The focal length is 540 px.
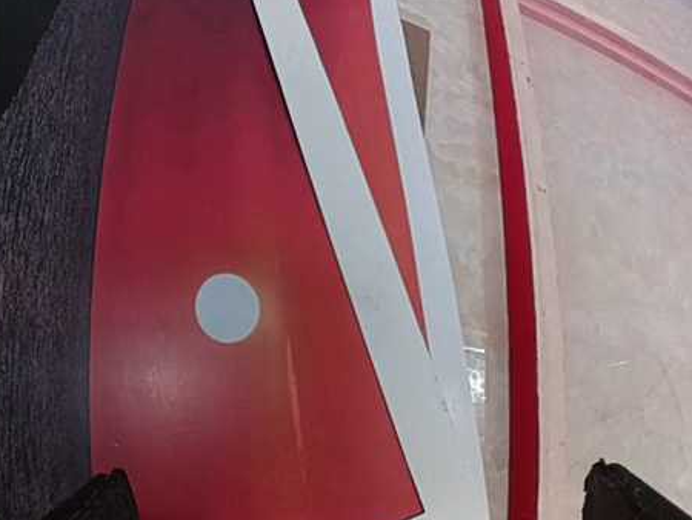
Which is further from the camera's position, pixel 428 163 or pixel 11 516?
pixel 428 163

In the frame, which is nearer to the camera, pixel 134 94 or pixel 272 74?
pixel 134 94

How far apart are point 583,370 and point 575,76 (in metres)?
0.211

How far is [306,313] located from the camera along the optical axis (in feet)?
0.677

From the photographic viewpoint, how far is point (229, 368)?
18.9 centimetres

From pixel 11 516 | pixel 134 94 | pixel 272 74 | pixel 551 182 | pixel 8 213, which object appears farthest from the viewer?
pixel 551 182

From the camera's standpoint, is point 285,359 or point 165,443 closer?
point 165,443

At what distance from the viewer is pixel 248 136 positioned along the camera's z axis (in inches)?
8.90

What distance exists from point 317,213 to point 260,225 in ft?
0.082

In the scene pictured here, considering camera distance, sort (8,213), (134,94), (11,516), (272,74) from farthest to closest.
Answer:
(272,74), (134,94), (8,213), (11,516)

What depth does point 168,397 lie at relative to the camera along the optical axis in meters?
0.177

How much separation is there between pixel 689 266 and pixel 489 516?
9.02 inches

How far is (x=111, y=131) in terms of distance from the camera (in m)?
0.205

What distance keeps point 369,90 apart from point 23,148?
0.163 m

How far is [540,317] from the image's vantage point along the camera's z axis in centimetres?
22.7

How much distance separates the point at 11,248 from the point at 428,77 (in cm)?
22.1

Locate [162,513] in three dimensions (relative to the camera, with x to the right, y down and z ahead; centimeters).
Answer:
(-6.1, 8.5, 16.1)

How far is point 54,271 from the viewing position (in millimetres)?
178

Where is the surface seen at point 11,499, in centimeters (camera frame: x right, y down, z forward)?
(-11.0, 8.0, 14.4)

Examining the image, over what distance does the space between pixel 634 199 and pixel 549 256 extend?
0.123m

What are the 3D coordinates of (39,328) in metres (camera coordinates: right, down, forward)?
(-0.107, 0.025, 0.169)

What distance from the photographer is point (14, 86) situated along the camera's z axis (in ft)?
0.643

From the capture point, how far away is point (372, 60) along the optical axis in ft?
0.884
